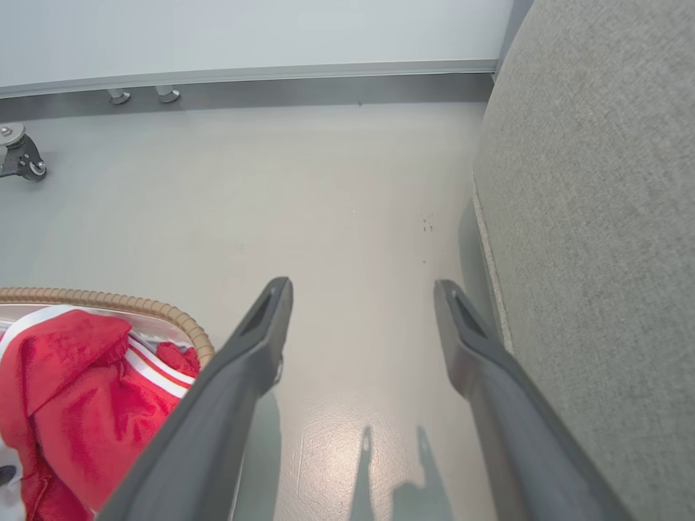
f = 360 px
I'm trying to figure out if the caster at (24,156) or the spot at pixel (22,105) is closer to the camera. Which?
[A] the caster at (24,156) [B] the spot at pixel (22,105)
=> [A]
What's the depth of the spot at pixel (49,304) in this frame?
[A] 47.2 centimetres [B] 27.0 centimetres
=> [B]
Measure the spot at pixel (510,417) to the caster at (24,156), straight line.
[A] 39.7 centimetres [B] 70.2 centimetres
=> [B]
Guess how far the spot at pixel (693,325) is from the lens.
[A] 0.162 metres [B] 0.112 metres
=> [B]
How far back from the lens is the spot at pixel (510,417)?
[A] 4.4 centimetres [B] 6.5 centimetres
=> [B]
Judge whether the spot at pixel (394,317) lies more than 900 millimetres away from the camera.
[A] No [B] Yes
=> [A]
